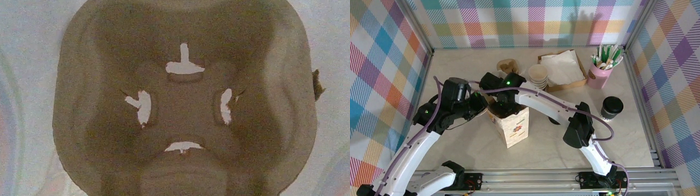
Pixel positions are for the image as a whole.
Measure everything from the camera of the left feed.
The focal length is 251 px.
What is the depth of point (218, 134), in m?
0.125
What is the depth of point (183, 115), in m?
0.129
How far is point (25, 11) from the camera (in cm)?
20.4
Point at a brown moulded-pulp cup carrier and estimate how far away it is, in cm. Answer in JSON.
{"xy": [183, 104], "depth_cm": 12.9}
